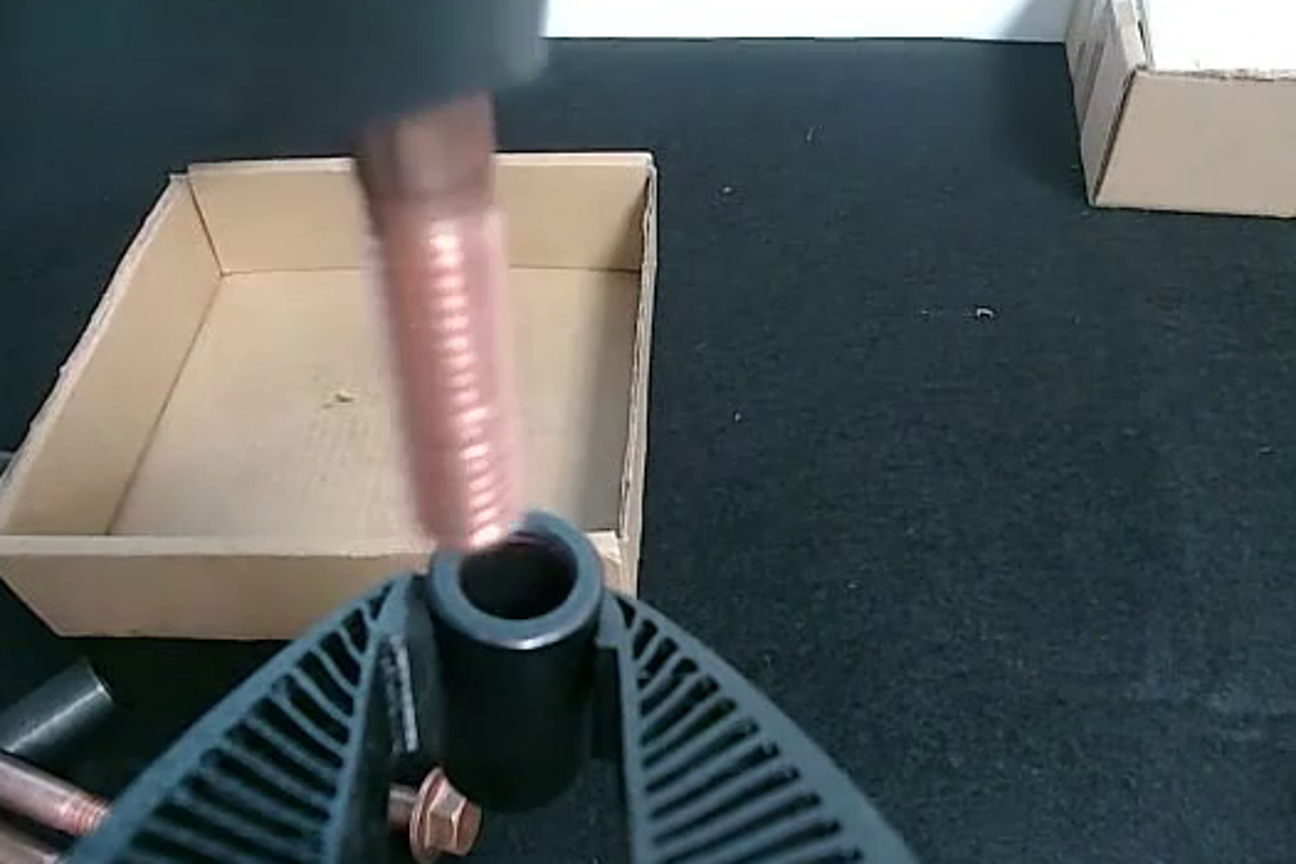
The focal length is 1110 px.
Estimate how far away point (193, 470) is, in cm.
32.7
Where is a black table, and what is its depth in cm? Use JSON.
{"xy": [944, 470], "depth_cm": 30.2}
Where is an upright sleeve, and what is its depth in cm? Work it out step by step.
Position in the image: (512, 714)
Edge pixels: (438, 676), (597, 653)
Span in the image = sqrt((597 - 438)**2 + (676 - 653)**2) = 161 px
True span ~ 1.8 cm
Depth = focal length * true span / span in the image = 1110 * 1.8 / 161 = 12.4 cm
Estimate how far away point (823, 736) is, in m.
0.251
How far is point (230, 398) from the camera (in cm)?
34.7
